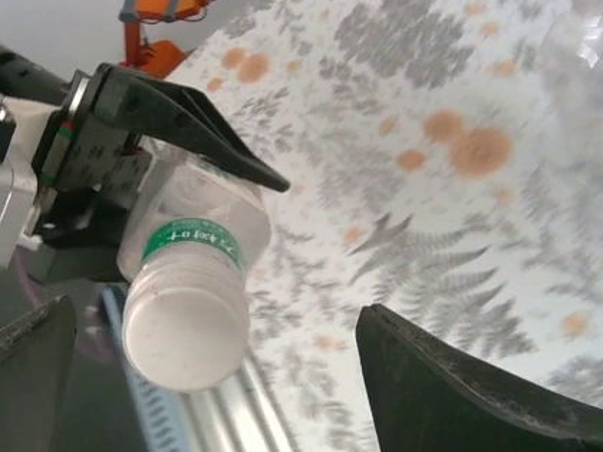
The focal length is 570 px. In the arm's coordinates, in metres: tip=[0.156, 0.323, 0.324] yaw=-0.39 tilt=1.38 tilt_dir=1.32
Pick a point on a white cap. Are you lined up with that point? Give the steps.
White cap: pixel (184, 317)
Where the gripper would land if lowered straight down: (481, 443)
Gap right in the image ≈ -0.020 m
Gap up in the image ≈ 0.006 m
Image right, in the arm's axes = (cos(yaw), sin(yaw)) = (cos(-0.39), sin(-0.39)) = (0.925, -0.380)
Image up, in the arm's axes = (-sin(yaw), cos(yaw)) = (0.380, 0.925)
Move = gap right × image right + gap up × image up = -0.020 × (0.925, -0.380) + 0.006 × (0.380, 0.925) = (-0.016, 0.013) m
Target = tip + move = (0.156, 0.323) + (-0.016, 0.013) = (0.140, 0.336) m
Length of the move = √((-0.016)² + 0.013²) = 0.021 m
Lined up (within 0.02 m)? 0.021 ≥ 0.02, so no
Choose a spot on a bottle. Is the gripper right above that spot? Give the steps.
Bottle: pixel (197, 228)
Where the gripper would land if lowered straight down: (481, 443)
Gap right in the image ≈ -0.031 m
Gap up in the image ≈ 0.048 m
Image right, in the arm's axes = (cos(yaw), sin(yaw)) = (cos(-0.39), sin(-0.39)) = (0.925, -0.380)
Image up, in the arm's axes = (-sin(yaw), cos(yaw)) = (0.380, 0.925)
Move = gap right × image right + gap up × image up = -0.031 × (0.925, -0.380) + 0.048 × (0.380, 0.925) = (-0.010, 0.056) m
Target = tip + move = (0.156, 0.323) + (-0.010, 0.056) = (0.146, 0.379) m
Length of the move = √((-0.010)² + 0.056²) = 0.057 m
Lined up (within 0.02 m)? 0.057 ≥ 0.02, so no
